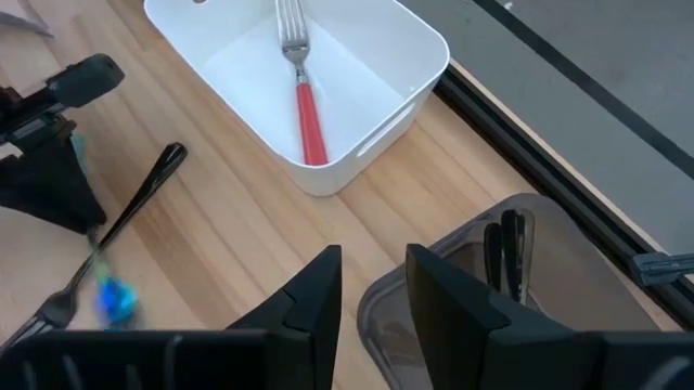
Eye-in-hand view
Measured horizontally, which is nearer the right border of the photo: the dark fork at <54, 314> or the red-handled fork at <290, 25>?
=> the red-handled fork
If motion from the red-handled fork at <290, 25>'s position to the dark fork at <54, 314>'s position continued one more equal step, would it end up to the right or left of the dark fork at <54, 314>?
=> left
